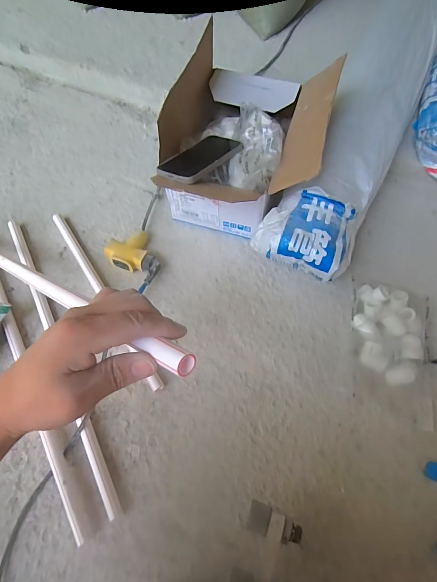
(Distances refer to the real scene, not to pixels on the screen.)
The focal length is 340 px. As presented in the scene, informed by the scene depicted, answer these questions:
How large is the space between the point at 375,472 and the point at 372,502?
0.133 ft

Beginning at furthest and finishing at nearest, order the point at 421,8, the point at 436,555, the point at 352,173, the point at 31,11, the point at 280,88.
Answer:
the point at 31,11 → the point at 421,8 → the point at 280,88 → the point at 352,173 → the point at 436,555

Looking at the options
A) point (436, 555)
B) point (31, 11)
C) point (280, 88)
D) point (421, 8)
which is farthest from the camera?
point (31, 11)

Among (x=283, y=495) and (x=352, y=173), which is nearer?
(x=283, y=495)

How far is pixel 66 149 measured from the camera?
84.5 centimetres

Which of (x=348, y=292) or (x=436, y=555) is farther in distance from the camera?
(x=348, y=292)

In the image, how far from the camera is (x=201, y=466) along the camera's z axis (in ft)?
1.721

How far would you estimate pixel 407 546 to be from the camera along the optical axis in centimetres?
47.1

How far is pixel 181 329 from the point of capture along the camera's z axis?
0.288 metres

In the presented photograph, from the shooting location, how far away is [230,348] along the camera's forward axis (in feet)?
1.993

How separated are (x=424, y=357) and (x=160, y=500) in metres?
0.477

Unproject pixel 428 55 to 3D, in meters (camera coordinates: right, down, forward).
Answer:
(0.533, -0.599, 0.853)

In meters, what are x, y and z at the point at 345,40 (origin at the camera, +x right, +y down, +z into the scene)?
(0.339, -0.673, 0.901)

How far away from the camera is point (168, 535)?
1.601 feet

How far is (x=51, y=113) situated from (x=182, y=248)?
0.570 metres

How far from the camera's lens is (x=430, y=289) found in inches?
25.05

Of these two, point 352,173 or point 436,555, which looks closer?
point 436,555

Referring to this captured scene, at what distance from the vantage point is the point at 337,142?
2.139ft

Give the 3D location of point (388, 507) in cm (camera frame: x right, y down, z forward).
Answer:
(24.9, 31.7, 49.1)

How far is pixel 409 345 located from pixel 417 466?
184mm

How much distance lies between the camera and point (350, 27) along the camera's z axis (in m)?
0.929

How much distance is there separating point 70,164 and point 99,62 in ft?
1.105

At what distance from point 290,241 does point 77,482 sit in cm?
50.7
